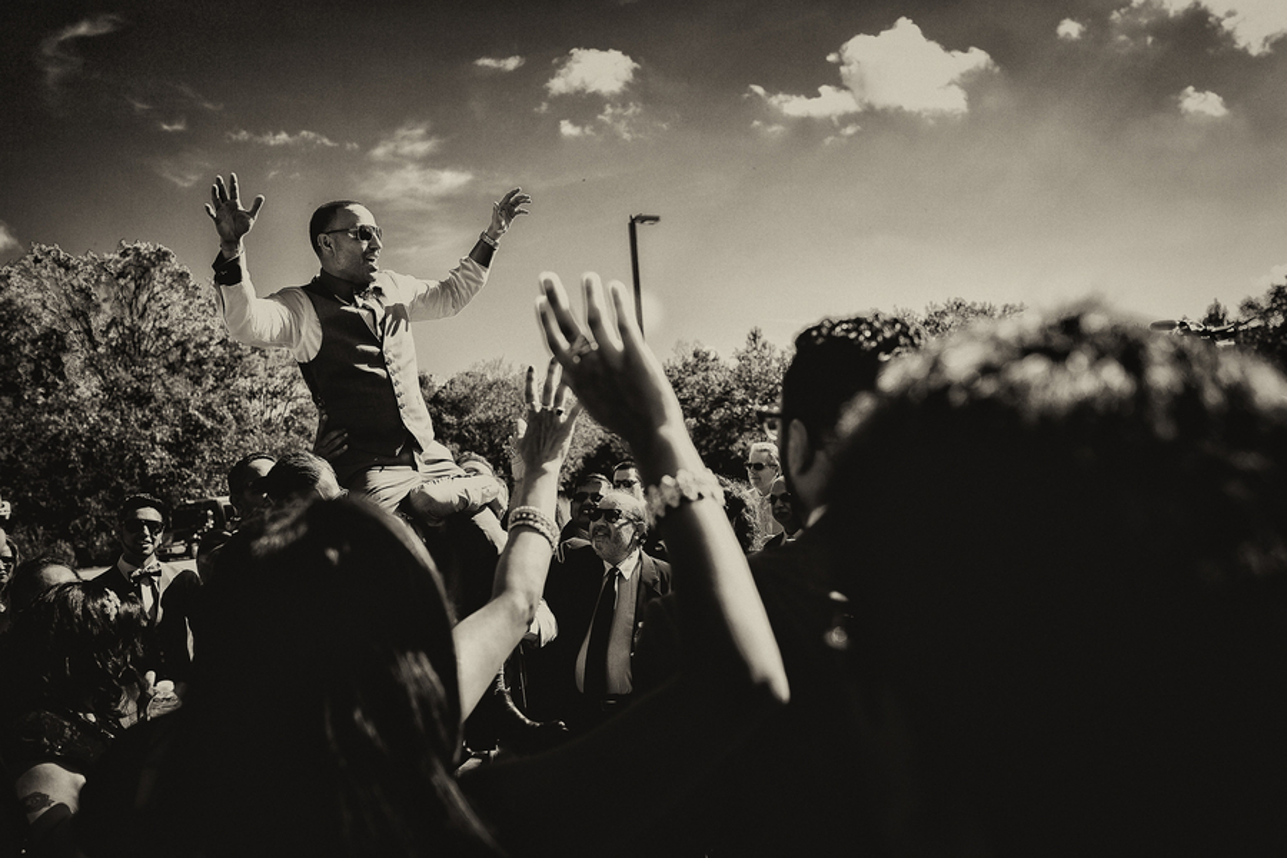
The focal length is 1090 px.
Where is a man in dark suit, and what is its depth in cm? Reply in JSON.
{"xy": [597, 617], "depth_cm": 382.5}
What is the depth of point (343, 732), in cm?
123.0
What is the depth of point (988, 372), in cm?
99.9
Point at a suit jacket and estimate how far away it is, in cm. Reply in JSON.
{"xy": [577, 624], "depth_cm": 396.3}
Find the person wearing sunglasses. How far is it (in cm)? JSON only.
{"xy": [363, 348], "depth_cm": 287.9}
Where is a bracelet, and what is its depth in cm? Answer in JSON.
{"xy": [682, 491], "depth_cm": 121.1}
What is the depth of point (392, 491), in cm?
283.3
